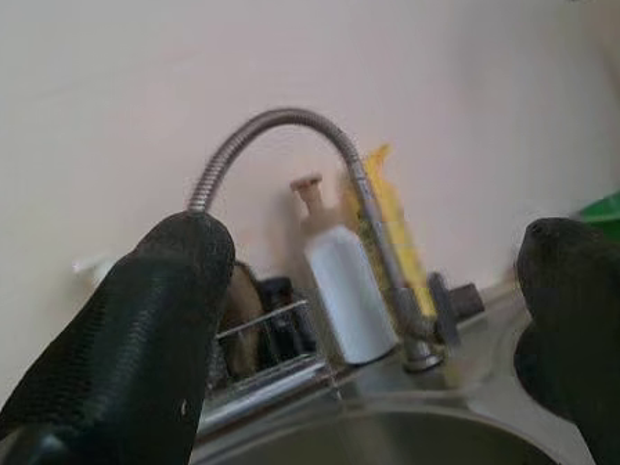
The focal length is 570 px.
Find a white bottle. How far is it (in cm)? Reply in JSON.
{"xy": [357, 314], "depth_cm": 54.5}
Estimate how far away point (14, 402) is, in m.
0.059
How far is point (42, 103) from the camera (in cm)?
53.5
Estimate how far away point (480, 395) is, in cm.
42.6
